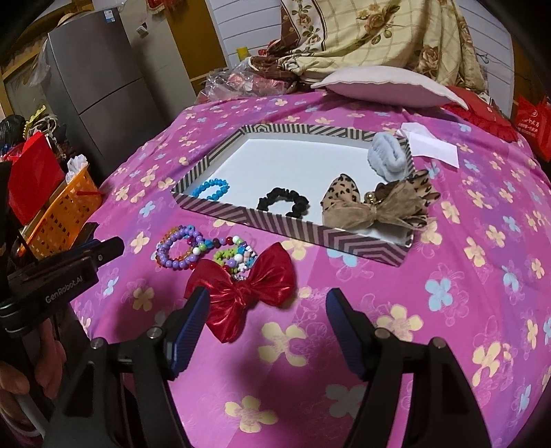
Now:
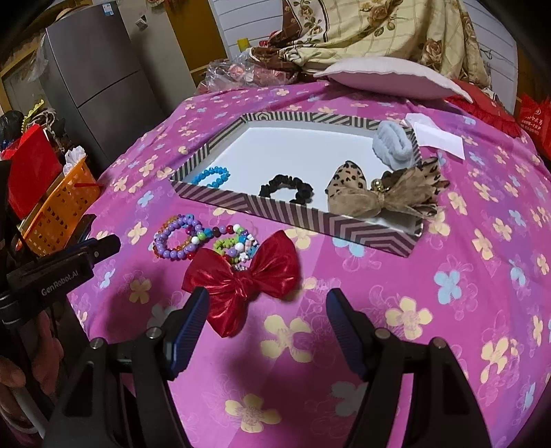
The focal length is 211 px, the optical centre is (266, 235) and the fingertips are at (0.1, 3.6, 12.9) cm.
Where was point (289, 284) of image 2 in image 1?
[285, 293]
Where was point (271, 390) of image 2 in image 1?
[269, 393]
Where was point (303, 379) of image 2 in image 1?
[298, 382]
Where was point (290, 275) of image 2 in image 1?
[286, 285]
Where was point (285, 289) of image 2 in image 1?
[281, 298]
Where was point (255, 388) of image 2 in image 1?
[252, 390]
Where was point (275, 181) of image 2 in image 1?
[273, 193]
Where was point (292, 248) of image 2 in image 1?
[288, 259]
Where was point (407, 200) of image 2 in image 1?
[399, 212]
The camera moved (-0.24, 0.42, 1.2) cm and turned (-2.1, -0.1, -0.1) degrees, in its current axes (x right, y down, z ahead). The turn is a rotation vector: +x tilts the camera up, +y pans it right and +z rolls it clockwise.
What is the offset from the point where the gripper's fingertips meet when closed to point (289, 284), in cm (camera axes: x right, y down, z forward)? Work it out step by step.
In image 1: (285, 293)
Lens distortion: small
With the camera's turn undone = (285, 293) rotated by (2.1, 0.1, 0.1) degrees = (285, 285)
Parallax in x = 285 - 289 = -4 px, too small to triangulate
Depth by eye ≈ 17.1 cm
Right of the camera = (x - centre x) × depth / focal length = (289 - 266) × 17.1 / 211 = 1.9 cm
Down from the camera = (y - centre y) × depth / focal length = (284 - 235) × 17.1 / 211 = 4.0 cm
Offset = (right, down, depth) - fingertips = (1.9, 4.0, 17.1) - (0.1, 3.6, 12.9) = (1.8, 0.4, 4.2) cm
Between the fingers? no
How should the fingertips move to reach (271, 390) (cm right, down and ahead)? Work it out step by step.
In image 1: (269, 393)
Lens distortion: too large to triangulate
Depth by eye ≈ 13.6 cm
Right of the camera ≈ 0.5 cm
Down from the camera ≈ 12.5 cm
Offset = (right, down, depth) - fingertips = (0.5, 12.5, 13.6) - (0.1, 3.6, 12.9) = (0.4, 8.9, 0.7) cm
Between the fingers? no
